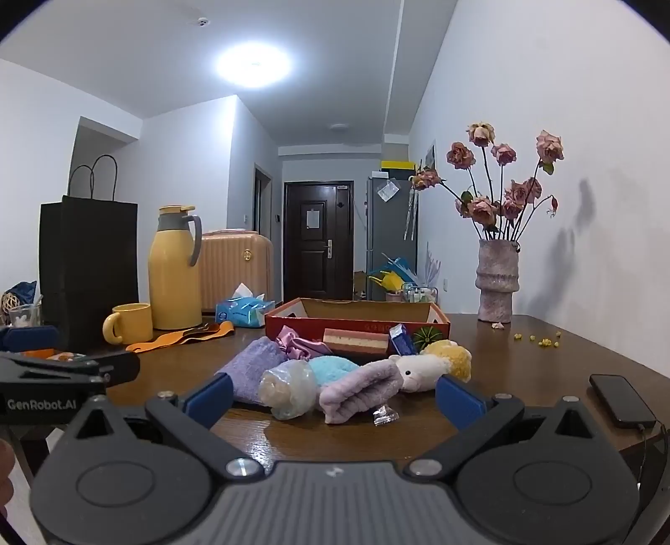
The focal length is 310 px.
Q1. Find the distance between the point at (x=380, y=379) and the camera.
A1. Roughly 1.1 feet.

Q2. Find the distance between the point at (x=107, y=105) and the camera.
A2. Roughly 7.2 feet.

Q3. Find the distance between the point at (x=143, y=208) and the camera.
A3. Roughly 9.7 feet.

Q4. Find the distance between the point at (x=155, y=226) and the camera.
A4. Roughly 9.7 feet.

Q5. Find the distance between the point at (x=562, y=201) and the camera.
A5. Roughly 2.3 feet.

